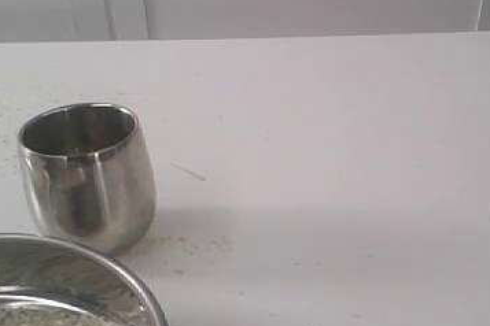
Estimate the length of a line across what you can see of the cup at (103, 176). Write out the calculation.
Real span ~ 6.9 cm
Opposite edges: (27, 192), (151, 167)
Apparent span = sqrt((151 - 27)**2 + (192 - 167)**2) = 126 px
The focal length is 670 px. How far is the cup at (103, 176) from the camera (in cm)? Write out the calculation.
Distance from the camera = focal length * real span / apparent span = 670 * 6.9 / 126 = 36.7 cm
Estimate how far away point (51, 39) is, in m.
1.01
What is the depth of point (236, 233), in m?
0.42
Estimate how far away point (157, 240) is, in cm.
41.9
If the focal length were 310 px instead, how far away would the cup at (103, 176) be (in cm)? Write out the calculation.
Distance from the camera = focal length * real span / apparent span = 310 * 6.9 / 126 = 17.0 cm
